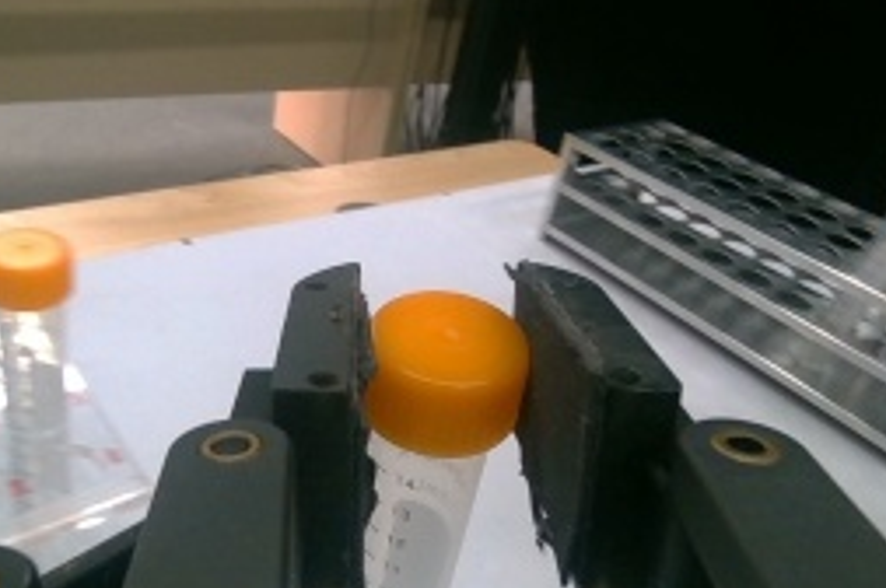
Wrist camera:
Q: how far is the metal rack seen at (635, 187) from the orange cap seen at (446, 390) in real life
A. 421 mm
B. 247 mm
C. 718 mm
D. 145 mm
A: A
Q: open gripper how much for the orange cap seen at (446, 390)?
A: 19 mm.
Q: Estimate the distance from the camera to the metal rack seen at (635, 187).
A. 860 mm
B. 474 mm
A: B
Q: depth from camera for the orange cap seen at (446, 390)
A. 96 mm
B. 60 mm
A: A
